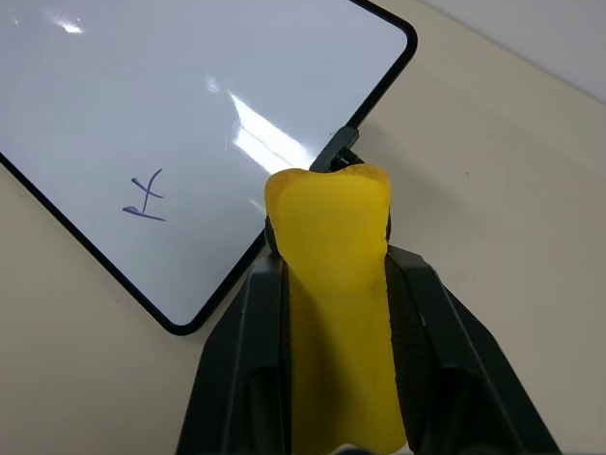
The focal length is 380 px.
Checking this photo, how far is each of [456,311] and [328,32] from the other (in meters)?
0.174

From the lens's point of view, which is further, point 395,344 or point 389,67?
point 389,67

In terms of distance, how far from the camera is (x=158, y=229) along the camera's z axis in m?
0.211

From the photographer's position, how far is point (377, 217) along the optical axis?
0.097 metres

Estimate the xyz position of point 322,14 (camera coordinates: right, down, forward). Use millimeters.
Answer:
(10, -112, 200)

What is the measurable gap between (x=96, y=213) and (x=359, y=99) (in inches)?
6.39

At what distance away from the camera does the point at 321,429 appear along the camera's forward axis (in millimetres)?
87

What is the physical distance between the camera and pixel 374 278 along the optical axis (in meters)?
0.093

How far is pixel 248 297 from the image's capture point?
76mm

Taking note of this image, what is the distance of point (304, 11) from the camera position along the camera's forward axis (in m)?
0.202

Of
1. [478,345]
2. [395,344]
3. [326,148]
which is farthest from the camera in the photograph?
[326,148]

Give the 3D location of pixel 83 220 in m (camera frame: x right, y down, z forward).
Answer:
(-0.130, -0.004, 0.221)

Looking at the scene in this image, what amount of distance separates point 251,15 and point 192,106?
0.060m

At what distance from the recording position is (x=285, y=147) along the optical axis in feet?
0.652

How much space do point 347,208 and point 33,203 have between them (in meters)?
0.225

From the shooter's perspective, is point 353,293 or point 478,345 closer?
point 478,345

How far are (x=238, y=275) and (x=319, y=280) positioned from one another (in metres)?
0.118

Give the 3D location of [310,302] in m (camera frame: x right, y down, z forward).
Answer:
(0.002, 0.018, 0.090)

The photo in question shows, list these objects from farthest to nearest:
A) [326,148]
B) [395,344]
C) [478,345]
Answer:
[326,148], [395,344], [478,345]

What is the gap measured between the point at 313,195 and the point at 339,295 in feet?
0.082

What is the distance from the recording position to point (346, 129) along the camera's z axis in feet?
0.605

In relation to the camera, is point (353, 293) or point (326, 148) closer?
point (353, 293)

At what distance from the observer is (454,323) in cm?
6.8
